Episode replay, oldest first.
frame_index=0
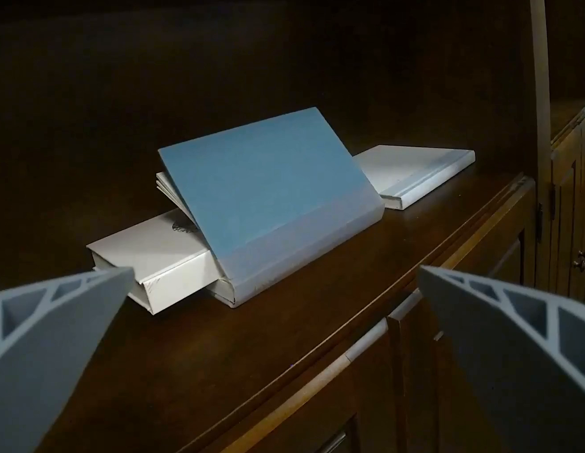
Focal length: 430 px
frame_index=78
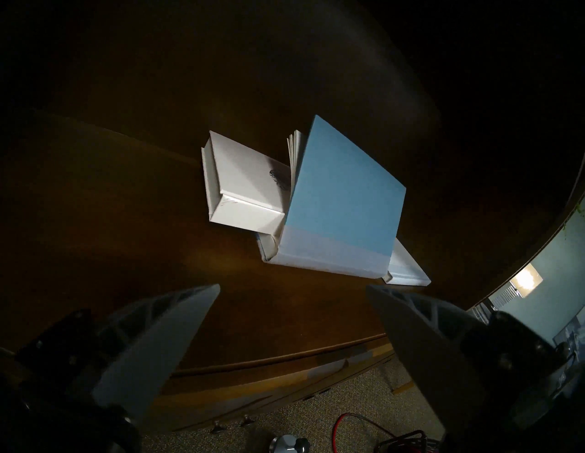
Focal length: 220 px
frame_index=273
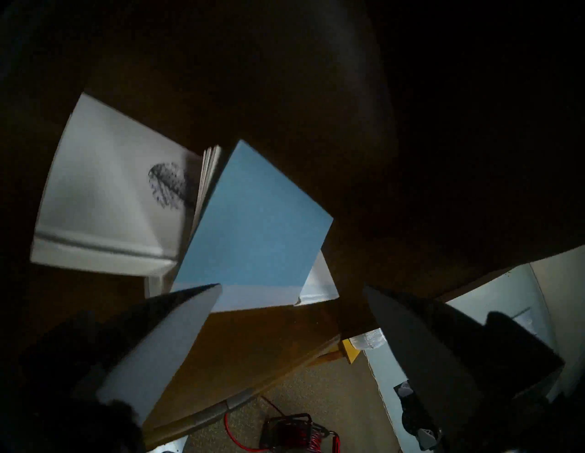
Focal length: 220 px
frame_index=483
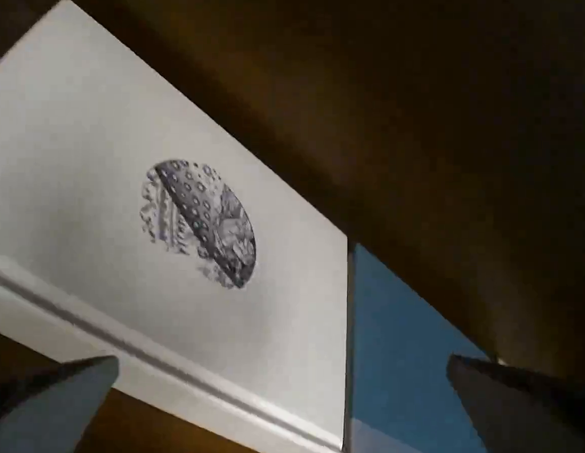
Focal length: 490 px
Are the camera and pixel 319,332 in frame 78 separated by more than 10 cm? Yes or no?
yes
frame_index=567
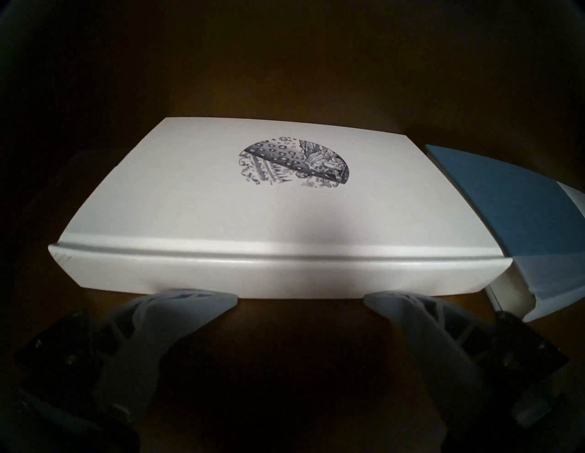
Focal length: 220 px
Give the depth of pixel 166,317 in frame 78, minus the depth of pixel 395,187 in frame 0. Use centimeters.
-53.8 cm
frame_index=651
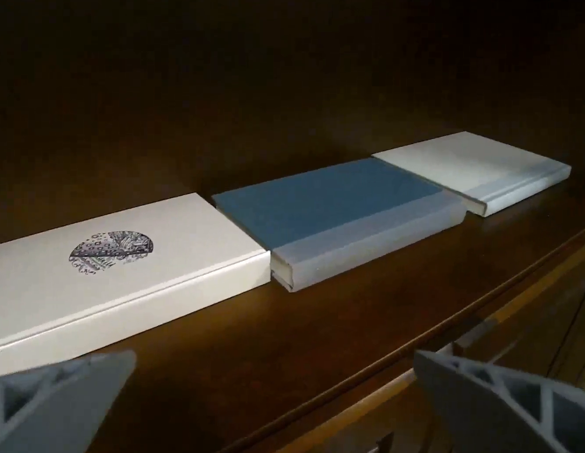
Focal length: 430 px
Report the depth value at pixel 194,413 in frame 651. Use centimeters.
about 26.2 cm
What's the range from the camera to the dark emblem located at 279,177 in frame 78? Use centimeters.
about 30.9 cm
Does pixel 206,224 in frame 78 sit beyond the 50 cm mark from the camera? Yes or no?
no
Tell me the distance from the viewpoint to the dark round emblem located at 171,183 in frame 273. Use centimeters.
about 21.4 cm
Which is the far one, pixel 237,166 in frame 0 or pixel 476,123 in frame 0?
pixel 476,123 in frame 0
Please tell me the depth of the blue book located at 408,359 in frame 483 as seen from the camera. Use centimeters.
about 34.1 cm
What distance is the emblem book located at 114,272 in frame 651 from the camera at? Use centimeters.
about 33.9 cm
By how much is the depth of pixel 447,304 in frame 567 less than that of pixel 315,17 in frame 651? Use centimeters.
41.0 cm
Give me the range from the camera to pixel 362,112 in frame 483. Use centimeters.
about 30.1 cm
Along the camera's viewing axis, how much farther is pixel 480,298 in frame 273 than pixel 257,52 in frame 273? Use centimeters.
about 214.4 cm
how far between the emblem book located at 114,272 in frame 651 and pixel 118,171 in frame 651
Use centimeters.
about 12.9 cm
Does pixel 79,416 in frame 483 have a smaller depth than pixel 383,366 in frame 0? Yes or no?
yes
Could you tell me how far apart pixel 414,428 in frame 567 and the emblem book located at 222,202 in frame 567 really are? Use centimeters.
about 13.3 cm
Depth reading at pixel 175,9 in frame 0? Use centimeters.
about 49.9 cm
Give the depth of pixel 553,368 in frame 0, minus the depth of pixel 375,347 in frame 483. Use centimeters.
-24.6 cm
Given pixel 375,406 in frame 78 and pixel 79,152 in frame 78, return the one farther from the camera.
pixel 375,406 in frame 78
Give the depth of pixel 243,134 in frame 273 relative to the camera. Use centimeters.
about 27.8 cm
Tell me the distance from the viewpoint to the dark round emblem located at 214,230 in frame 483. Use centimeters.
about 24.6 cm
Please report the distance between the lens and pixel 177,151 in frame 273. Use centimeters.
about 24.8 cm
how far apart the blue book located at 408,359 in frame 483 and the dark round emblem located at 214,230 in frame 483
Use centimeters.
about 17.9 cm
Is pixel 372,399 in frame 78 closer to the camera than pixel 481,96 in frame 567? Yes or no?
no
